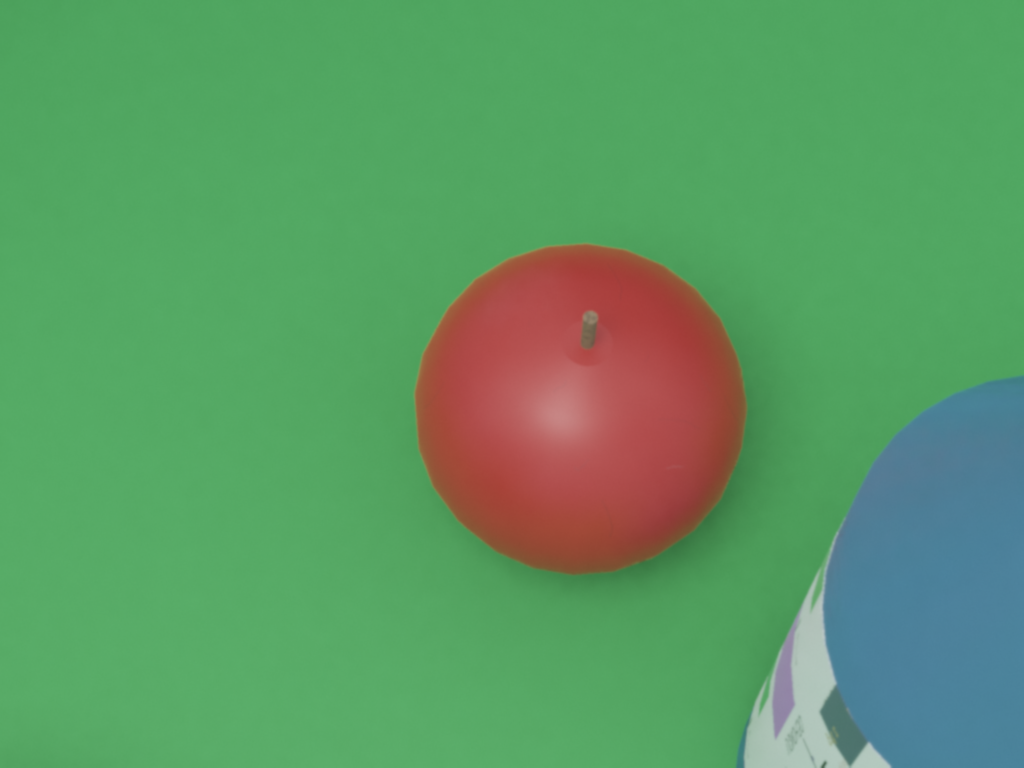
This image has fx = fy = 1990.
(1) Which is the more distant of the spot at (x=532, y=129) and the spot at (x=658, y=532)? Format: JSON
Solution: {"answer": "spot at (x=532, y=129)"}
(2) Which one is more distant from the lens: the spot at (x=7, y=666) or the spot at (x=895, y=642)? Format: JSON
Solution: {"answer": "spot at (x=7, y=666)"}
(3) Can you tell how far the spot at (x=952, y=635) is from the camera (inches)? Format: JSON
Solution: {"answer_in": 9.6}
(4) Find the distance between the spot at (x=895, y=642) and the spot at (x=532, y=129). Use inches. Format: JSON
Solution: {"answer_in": 8.0}
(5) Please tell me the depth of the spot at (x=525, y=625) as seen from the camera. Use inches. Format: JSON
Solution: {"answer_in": 15.1}
